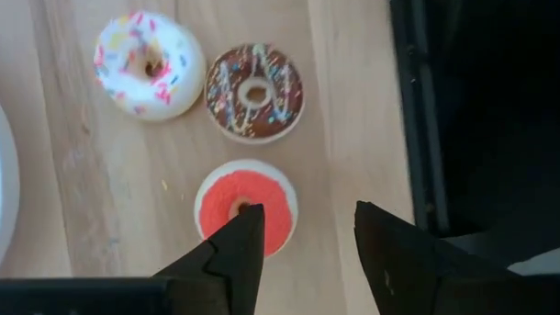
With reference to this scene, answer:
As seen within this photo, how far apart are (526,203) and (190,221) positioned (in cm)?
19.5

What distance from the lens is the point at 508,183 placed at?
17.4cm

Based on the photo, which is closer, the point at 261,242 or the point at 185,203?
the point at 261,242

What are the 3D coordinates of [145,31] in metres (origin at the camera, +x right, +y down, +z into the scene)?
(-0.061, -0.057, 0.134)

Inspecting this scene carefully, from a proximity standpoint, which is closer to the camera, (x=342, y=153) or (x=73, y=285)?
(x=73, y=285)

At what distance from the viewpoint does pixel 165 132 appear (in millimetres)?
155

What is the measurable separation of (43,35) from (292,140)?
0.136 meters

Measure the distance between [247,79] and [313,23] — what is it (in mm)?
52

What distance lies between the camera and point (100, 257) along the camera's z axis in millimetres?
153

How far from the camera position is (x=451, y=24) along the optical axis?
166 millimetres

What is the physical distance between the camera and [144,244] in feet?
0.508

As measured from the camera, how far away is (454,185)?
17.0 cm

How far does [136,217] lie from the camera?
15.4 centimetres

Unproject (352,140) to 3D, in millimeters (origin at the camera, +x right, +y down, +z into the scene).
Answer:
(40, -9, 164)

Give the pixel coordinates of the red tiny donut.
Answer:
[247,198]

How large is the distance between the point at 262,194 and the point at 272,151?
1.17 inches

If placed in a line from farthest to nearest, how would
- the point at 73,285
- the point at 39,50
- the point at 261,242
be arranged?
the point at 39,50
the point at 261,242
the point at 73,285

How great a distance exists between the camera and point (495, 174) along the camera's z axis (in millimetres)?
173
